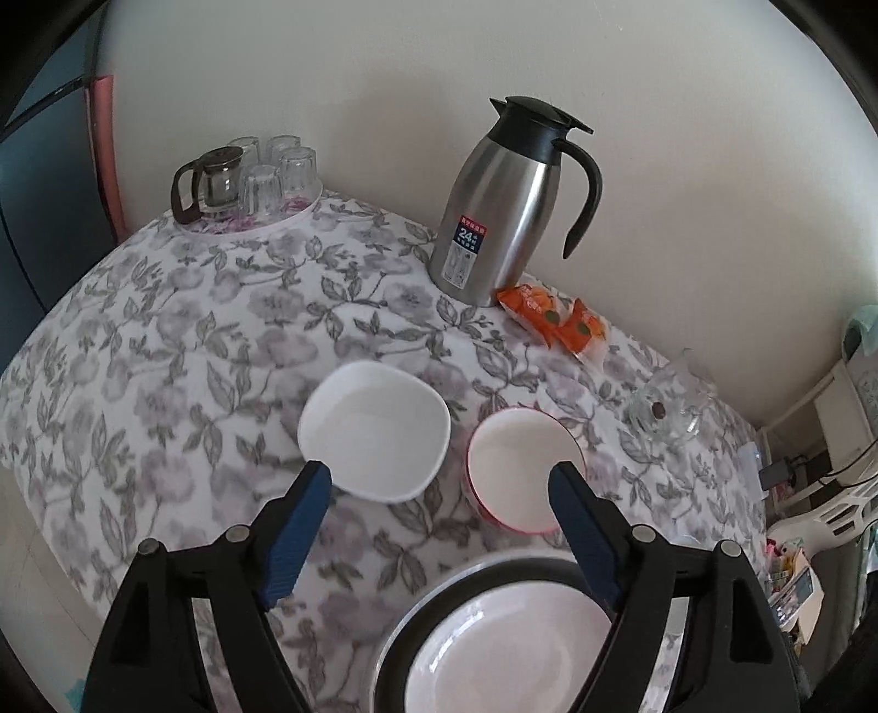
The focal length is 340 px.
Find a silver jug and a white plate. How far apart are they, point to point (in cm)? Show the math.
Silver jug: pixel (501, 201), depth ≈ 33.4 cm
White plate: pixel (373, 422), depth ≈ 31.4 cm
Difference in the image plane ≈ 27.2 cm
Depth difference = 33.4 − 31.4 = 2.0 cm
Distance = √(difference in the image plane² + depth difference²) = √(27.2² + 2.0²) = 27.3 cm
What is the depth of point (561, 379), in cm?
40.2
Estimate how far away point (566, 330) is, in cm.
41.4
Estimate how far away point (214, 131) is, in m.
0.486
